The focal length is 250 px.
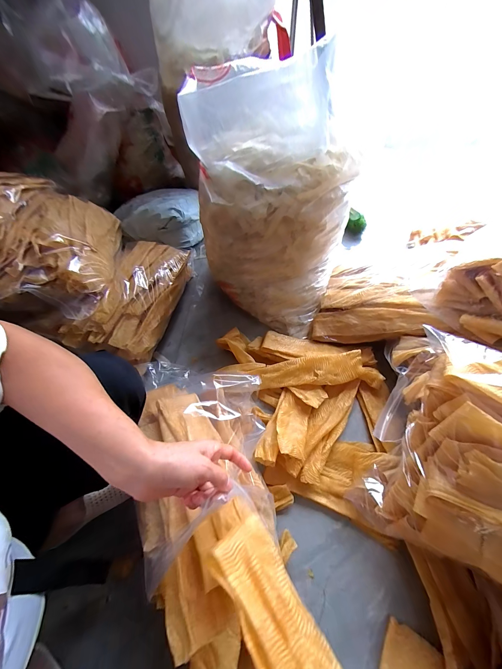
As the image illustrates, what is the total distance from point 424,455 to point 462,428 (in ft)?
0.26

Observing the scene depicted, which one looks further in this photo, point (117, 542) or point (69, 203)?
point (69, 203)

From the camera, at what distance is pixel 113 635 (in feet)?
1.47

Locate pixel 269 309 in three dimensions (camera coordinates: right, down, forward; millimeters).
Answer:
(55, -76, 744)

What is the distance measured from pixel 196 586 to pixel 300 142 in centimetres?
75.9

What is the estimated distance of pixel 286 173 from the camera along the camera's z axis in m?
0.54

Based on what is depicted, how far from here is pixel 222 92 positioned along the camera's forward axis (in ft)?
1.55

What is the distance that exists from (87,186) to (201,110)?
0.65m

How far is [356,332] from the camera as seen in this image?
2.202 feet

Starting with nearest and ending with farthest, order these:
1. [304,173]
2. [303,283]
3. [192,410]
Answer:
[192,410] → [304,173] → [303,283]

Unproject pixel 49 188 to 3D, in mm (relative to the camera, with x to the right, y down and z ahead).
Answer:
(-629, -457, 780)

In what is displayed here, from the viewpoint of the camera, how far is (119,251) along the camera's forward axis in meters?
0.81

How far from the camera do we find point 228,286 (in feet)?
2.44

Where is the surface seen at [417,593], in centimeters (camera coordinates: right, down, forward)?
(29.7, 46.2, 44.5)

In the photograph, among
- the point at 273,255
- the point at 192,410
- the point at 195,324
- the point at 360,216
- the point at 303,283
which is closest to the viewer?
the point at 192,410

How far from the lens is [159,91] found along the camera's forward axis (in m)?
0.84

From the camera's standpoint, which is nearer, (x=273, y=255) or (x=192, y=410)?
(x=192, y=410)

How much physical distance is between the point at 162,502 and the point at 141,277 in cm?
58.1

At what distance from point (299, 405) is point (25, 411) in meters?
0.53

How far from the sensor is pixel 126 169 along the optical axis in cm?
106.5

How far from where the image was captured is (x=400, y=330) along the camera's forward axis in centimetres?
61.3

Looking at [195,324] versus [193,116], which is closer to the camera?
[193,116]

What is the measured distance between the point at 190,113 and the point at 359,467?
0.80 metres
